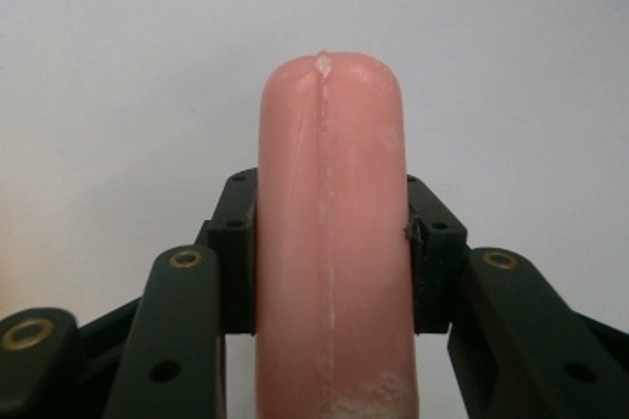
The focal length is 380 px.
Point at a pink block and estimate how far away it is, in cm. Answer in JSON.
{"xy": [334, 294], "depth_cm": 7.5}
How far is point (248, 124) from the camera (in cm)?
20.0
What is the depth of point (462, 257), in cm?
7.8
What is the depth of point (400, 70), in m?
0.216
